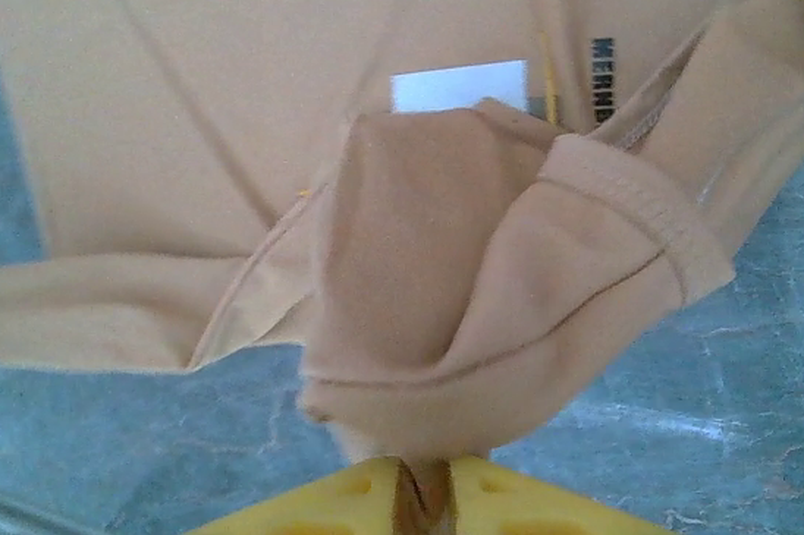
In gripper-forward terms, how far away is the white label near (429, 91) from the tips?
~19.4 cm
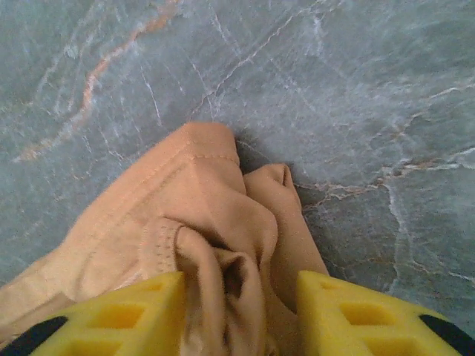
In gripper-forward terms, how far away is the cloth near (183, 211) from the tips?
~2.2 cm
